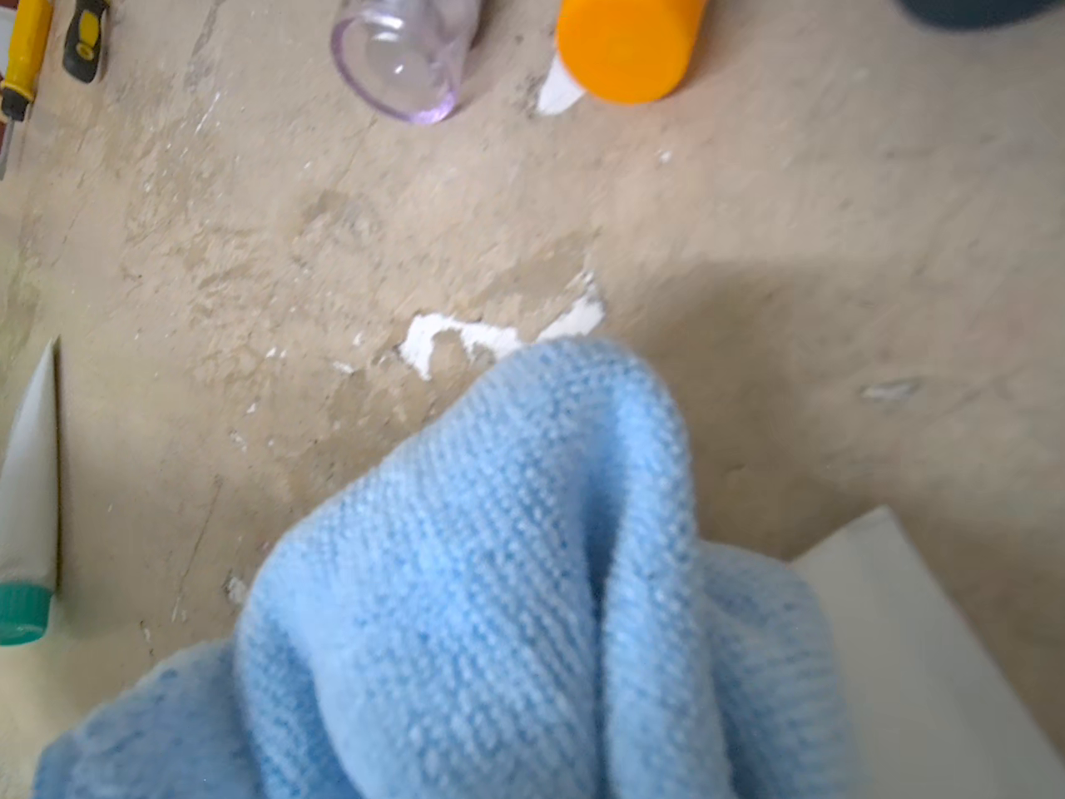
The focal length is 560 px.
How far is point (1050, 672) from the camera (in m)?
0.079
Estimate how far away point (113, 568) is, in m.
0.252
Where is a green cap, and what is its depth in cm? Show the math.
Pixel: (10, 606)
Edge pixels: (12, 582), (12, 645)
Size in the image = 645 − 582 = 63 px
True size ≈ 2.9 cm
Distance from the camera = focal length × true size / size in the image = 560 × 2.9 / 63 = 25.8 cm
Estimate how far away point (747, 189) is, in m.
0.110
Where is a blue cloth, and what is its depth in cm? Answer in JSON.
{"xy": [470, 647], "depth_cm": 7.0}
